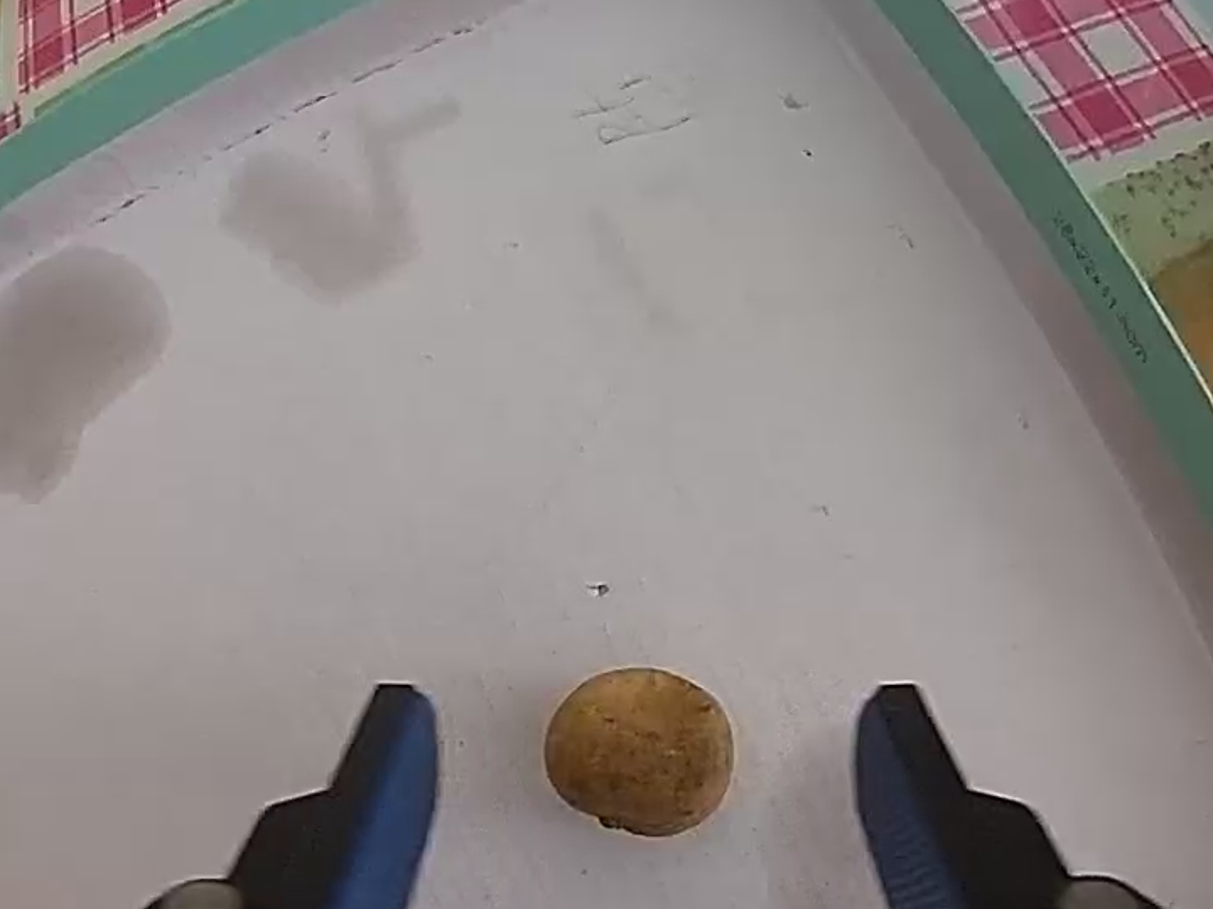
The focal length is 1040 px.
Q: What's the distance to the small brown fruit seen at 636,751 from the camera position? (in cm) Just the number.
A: 13
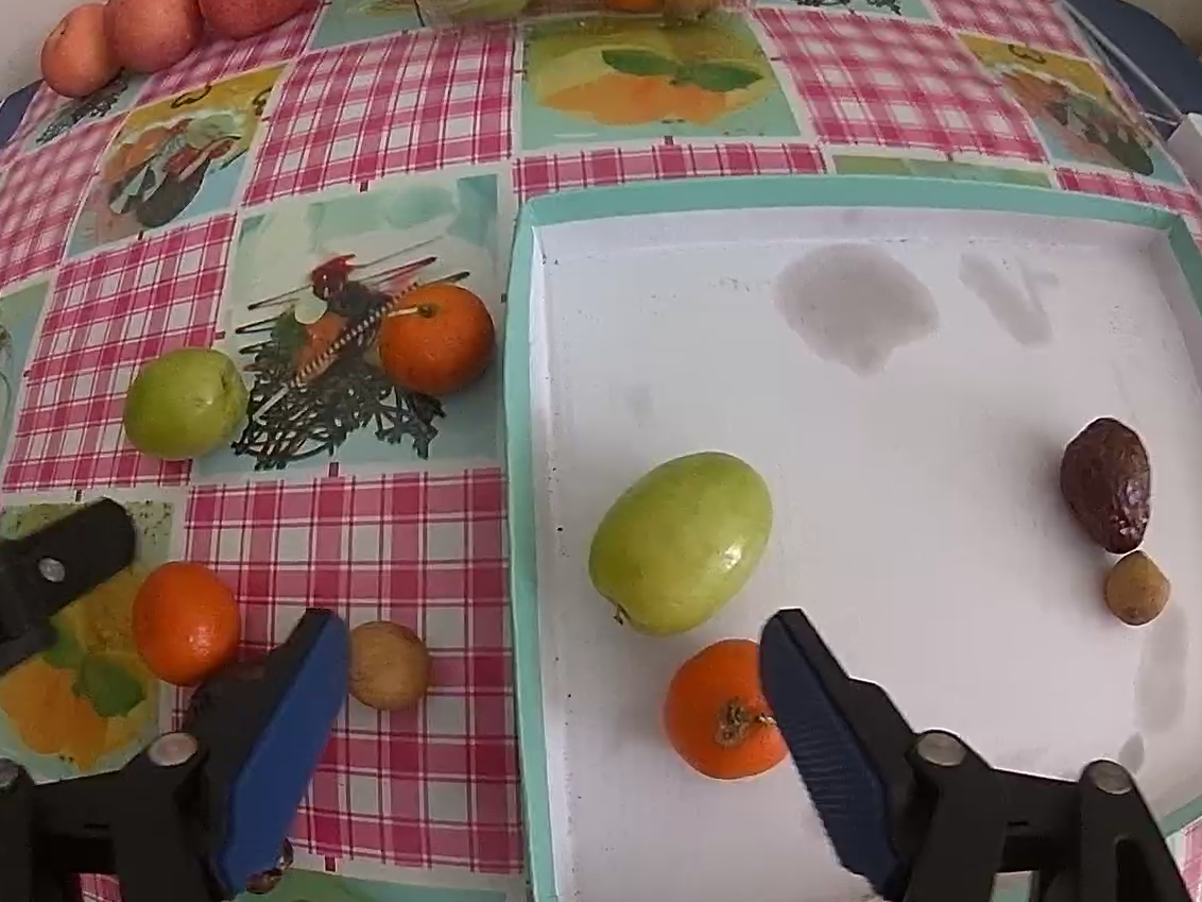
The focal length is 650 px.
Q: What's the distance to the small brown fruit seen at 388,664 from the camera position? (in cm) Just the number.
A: 16
